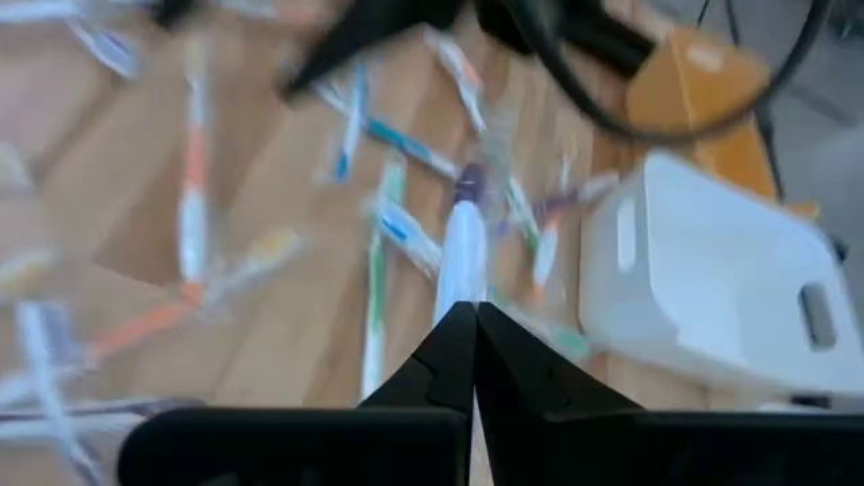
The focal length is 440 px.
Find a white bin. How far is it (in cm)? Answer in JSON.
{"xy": [704, 261], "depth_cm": 40.8}
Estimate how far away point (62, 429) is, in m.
0.194
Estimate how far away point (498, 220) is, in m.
0.347
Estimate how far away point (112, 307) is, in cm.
22.8
